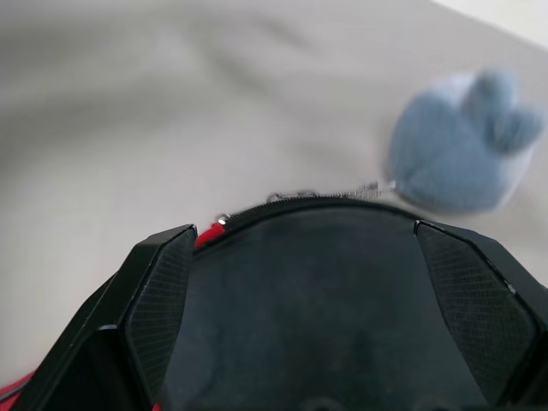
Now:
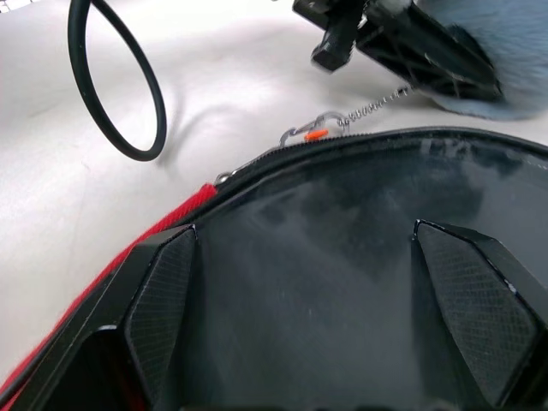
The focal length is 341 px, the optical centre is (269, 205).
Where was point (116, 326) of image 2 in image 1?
on the gripper
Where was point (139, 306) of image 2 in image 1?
on the gripper
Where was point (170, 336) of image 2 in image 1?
on the gripper
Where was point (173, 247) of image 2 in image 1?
on the gripper
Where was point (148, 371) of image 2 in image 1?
on the gripper
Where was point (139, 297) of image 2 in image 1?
on the gripper
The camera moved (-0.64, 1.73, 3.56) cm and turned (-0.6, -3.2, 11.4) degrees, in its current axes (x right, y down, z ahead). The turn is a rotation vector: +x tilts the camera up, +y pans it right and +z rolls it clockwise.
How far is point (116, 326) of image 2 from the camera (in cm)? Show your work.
Same point in image 1: it moves with the camera, so can't triangulate
Depth ≈ 5.8 cm
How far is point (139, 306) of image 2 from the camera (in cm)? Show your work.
Same point in image 1: it moves with the camera, so can't triangulate
Depth ≈ 6.3 cm
